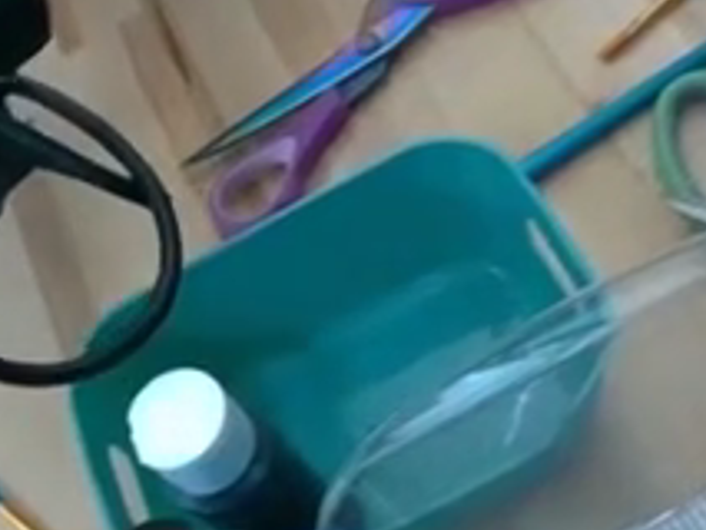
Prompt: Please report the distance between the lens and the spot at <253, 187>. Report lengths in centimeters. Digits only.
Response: 43.3

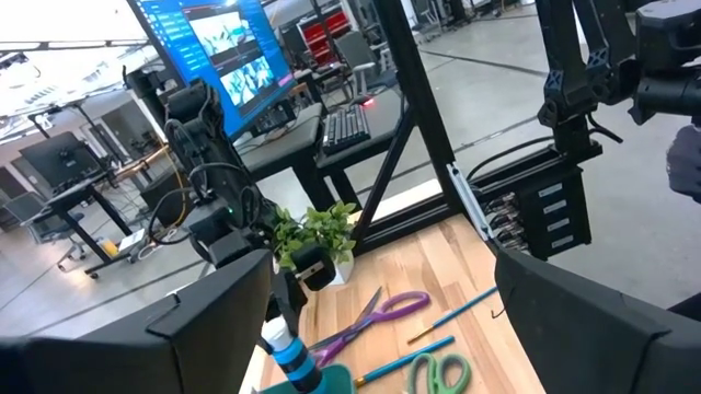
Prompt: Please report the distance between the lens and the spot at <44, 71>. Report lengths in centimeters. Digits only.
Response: 429.3

